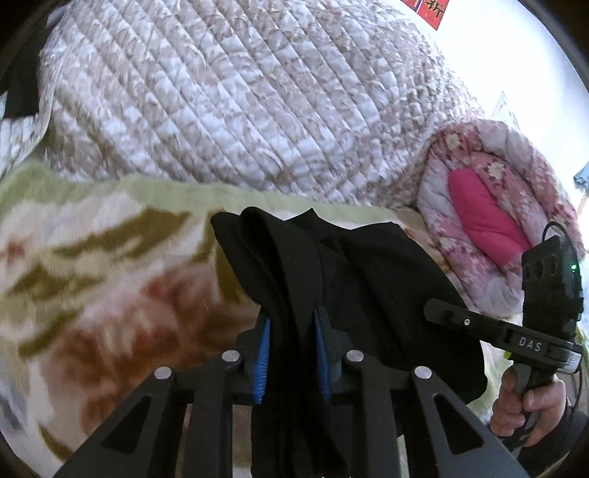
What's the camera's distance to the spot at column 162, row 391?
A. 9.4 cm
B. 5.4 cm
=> B
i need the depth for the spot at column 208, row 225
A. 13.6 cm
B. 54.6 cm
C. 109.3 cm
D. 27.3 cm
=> D
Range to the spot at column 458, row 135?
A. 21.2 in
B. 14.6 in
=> B
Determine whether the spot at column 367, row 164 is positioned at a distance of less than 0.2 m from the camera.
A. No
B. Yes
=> A
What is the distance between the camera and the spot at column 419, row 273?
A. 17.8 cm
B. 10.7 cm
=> A
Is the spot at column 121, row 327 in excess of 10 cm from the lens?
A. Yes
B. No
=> A
